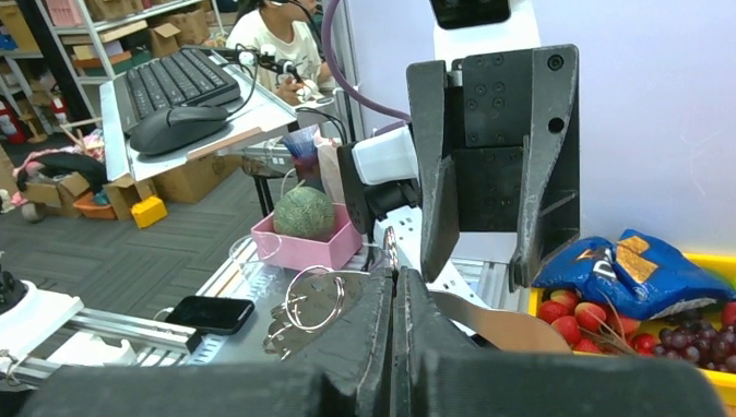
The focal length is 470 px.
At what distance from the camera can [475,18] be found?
0.835 ft

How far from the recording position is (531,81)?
244 millimetres

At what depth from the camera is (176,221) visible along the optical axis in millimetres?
2801

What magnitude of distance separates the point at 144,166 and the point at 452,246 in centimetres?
35.7

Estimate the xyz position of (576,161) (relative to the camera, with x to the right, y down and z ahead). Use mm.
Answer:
(109, -25, 239)

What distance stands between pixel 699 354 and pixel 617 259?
6.01 inches

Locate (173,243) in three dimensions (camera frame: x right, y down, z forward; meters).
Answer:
(-1.055, 0.194, 2.598)

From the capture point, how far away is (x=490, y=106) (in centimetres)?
25.6

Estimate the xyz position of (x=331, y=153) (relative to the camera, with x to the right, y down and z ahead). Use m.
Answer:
(-0.072, -0.111, 0.958)

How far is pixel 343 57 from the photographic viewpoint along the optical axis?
0.727 m

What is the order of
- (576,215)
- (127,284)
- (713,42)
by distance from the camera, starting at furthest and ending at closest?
1. (127,284)
2. (713,42)
3. (576,215)

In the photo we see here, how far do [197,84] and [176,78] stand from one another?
0.072m

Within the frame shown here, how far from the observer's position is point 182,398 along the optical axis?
3.3cm

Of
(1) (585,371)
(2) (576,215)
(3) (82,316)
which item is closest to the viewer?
(1) (585,371)

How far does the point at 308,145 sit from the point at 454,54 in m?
0.763

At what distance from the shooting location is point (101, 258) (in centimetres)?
256.8

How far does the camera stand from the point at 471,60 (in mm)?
253

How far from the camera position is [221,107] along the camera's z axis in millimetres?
536

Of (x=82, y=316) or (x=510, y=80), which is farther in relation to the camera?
(x=82, y=316)

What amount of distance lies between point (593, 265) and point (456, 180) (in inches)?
18.15

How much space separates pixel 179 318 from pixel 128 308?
1.581m

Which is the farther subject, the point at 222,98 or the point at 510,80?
the point at 222,98

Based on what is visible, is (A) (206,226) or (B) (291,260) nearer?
(B) (291,260)
